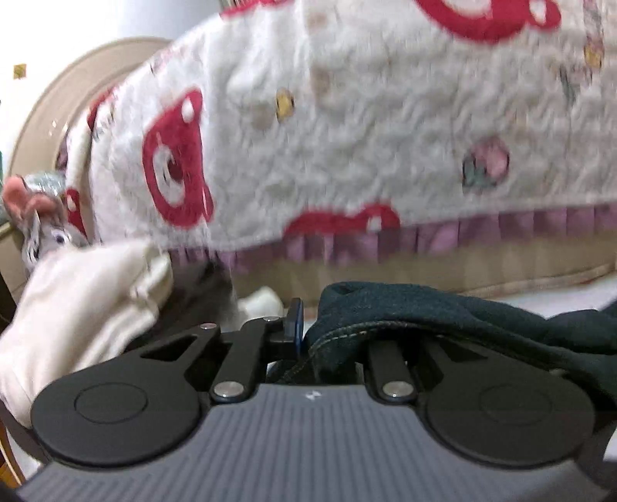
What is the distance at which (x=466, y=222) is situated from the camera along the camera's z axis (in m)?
0.35

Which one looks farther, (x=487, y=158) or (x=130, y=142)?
(x=130, y=142)

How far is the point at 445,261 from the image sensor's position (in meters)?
0.39

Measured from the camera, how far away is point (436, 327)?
8.6cm

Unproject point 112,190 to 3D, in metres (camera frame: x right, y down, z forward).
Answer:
(-0.434, -0.114, 0.518)

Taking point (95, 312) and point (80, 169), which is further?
point (80, 169)

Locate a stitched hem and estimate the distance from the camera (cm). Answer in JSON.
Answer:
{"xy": [444, 321], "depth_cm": 8.5}

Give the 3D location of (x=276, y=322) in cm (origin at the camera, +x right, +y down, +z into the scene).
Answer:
(-1.3, 3.0, 10.6)

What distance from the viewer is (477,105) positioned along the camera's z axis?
0.937 feet

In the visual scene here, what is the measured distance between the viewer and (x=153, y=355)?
2.89 inches

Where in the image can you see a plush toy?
(39, 216)

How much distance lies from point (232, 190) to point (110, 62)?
0.90 m

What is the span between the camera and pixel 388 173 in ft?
1.18

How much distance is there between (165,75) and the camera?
413 millimetres

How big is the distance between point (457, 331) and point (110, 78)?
1155 mm

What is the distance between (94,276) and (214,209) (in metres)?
0.22

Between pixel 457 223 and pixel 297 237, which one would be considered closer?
pixel 457 223

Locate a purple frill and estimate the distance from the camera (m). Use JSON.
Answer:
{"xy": [376, 246], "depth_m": 0.393}

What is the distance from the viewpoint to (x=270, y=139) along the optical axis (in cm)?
38.5

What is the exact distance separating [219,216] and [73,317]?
0.28 m
